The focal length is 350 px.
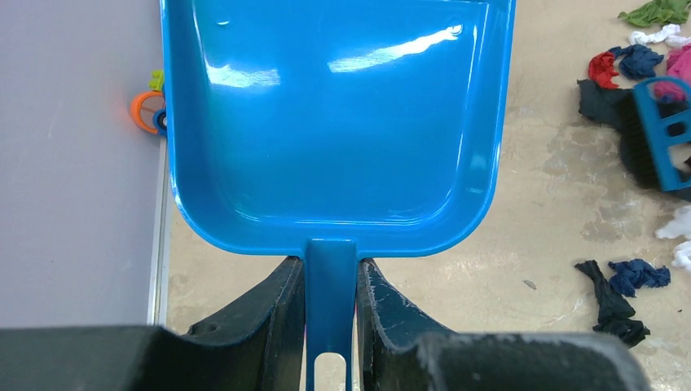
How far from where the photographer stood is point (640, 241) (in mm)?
359

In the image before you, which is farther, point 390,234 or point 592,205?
point 592,205

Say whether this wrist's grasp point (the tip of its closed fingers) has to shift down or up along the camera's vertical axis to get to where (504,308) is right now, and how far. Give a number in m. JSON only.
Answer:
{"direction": "down", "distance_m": 0.091}

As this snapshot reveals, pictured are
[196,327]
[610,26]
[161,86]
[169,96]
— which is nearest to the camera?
[196,327]

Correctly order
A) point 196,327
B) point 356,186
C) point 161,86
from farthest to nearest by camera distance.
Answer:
point 161,86 → point 356,186 → point 196,327

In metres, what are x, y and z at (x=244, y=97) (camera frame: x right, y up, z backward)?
(-0.040, 0.038, -0.131)

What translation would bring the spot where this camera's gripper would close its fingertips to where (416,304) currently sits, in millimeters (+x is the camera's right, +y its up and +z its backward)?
(80, -92, -236)

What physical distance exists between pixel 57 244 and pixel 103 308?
9.6 cm

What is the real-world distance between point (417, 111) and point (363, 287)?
0.070 metres

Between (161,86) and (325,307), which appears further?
(161,86)

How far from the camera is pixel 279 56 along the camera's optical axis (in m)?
0.128

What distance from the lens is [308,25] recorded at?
0.412 feet

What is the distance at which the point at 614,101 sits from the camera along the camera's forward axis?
399 millimetres

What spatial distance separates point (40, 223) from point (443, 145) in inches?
17.63

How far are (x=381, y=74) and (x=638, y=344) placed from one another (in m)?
0.382

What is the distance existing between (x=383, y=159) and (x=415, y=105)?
2.4 cm

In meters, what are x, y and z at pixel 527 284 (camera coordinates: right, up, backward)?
(0.187, -0.091, -0.368)

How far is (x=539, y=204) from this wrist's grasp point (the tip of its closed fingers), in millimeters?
328

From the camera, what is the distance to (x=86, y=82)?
0.463 meters

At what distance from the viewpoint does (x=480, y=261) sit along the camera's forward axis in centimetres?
38.5

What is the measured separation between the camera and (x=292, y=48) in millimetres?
127

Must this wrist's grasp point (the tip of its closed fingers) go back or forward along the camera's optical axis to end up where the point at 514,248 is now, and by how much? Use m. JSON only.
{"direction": "forward", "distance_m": 0.234}

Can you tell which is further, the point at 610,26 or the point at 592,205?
the point at 610,26

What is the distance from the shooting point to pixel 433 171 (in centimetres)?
13.7

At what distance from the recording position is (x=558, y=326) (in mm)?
351

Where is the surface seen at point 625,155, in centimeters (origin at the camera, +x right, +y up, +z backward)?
(30.4, 4.7, -38.3)

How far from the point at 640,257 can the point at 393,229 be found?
1.170ft
